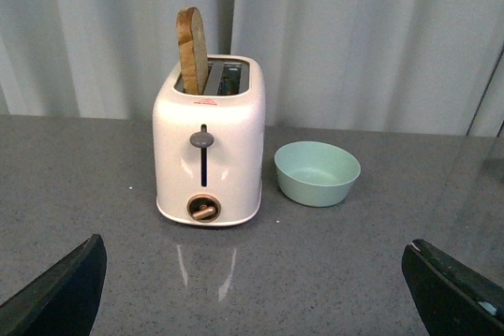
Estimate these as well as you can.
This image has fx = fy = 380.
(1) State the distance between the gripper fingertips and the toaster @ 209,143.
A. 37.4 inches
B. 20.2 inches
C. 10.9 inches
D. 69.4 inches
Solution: C
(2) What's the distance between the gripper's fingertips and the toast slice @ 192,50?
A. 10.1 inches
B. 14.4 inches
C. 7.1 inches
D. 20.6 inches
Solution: B
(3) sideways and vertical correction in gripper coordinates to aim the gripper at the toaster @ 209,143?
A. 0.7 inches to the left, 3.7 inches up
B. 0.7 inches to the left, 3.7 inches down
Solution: B
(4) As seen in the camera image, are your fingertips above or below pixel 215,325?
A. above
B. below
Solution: A
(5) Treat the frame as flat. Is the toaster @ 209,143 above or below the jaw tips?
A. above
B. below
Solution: A
